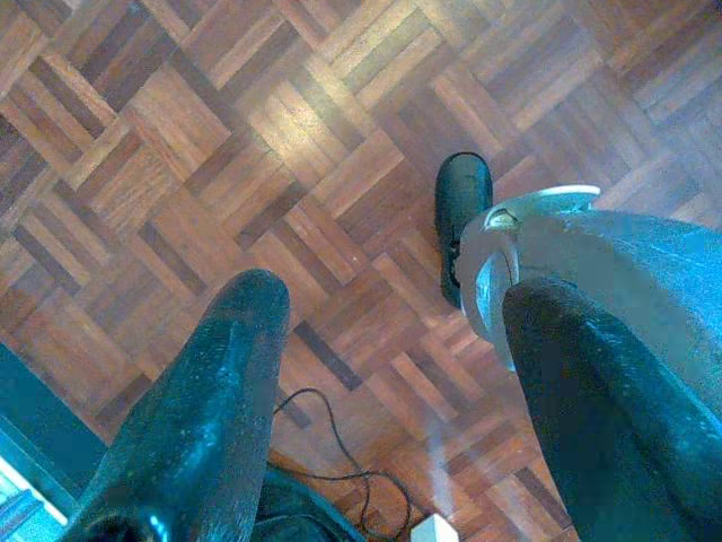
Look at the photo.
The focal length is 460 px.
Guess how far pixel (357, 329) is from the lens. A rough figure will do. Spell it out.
Sixty-eight centimetres
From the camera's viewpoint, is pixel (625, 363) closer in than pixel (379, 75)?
Yes
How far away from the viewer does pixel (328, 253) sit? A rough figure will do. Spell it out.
Sixty-six centimetres
